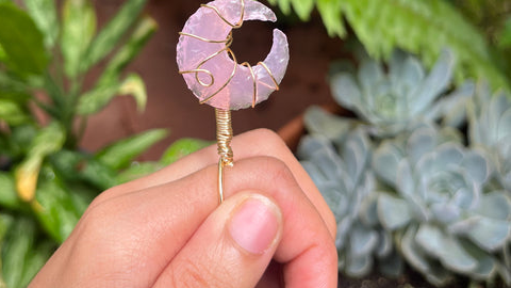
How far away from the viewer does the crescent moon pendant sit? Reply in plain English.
It's about 16.8 centimetres away.
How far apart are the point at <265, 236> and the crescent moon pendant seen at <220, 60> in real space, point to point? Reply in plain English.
The distance is about 3.2 centimetres.
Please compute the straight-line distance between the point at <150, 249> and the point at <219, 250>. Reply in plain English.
Around 1.4 centimetres, point to point.
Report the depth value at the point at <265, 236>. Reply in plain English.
Somewhere near 16.8 centimetres.
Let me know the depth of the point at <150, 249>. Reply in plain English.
17.2 centimetres, roughly.
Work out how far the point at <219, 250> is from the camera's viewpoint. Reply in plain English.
Approximately 16.7 centimetres.
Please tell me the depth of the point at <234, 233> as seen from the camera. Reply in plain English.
Close to 16.8 centimetres.
